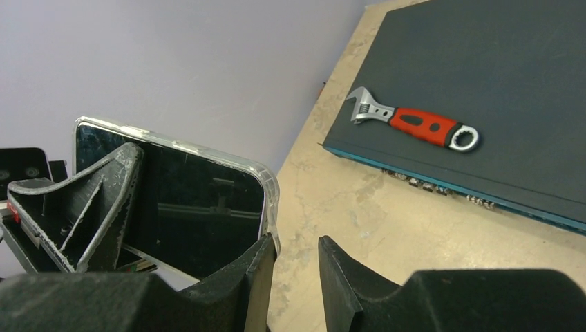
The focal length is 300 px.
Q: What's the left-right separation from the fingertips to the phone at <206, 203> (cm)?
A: Left by 4.5 centimetres.
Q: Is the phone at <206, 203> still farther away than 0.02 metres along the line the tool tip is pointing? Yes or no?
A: No.
